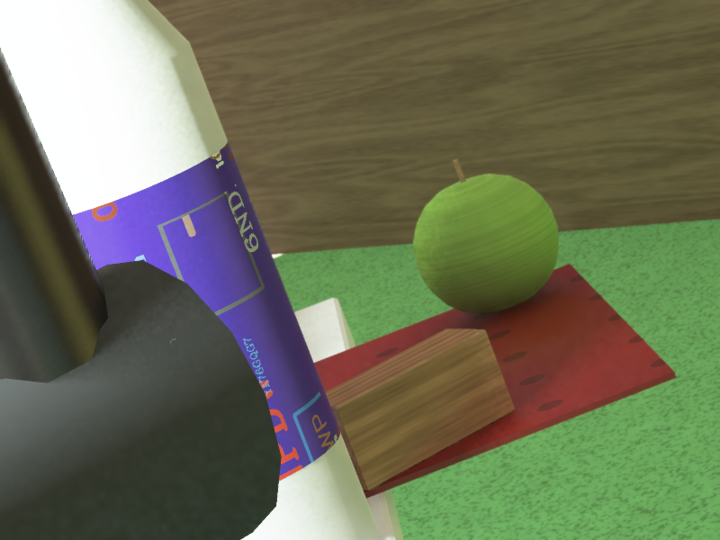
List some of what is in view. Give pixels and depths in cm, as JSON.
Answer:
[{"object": "block", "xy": [419, 403], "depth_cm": 107.6}]

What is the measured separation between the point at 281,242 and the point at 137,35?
15.754 feet

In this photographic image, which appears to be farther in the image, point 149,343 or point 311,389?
point 311,389

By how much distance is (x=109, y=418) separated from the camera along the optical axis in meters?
0.758

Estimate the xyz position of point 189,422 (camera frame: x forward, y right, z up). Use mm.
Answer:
(770, -46, -41)

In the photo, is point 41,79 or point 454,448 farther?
point 454,448

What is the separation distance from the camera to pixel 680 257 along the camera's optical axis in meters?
4.510

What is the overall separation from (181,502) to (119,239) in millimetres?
201

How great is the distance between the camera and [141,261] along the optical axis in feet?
2.635

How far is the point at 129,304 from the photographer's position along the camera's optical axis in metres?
0.784

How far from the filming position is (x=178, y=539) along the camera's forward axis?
0.777 meters

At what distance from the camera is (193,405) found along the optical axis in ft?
2.533

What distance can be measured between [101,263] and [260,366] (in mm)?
65

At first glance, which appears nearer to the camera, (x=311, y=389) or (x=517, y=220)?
(x=311, y=389)

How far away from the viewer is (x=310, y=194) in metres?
5.599

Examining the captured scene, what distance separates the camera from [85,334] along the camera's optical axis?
76.8 cm

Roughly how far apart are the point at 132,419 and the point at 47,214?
5.9 cm

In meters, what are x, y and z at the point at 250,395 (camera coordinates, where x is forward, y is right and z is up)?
(0.782, -0.030, -0.034)
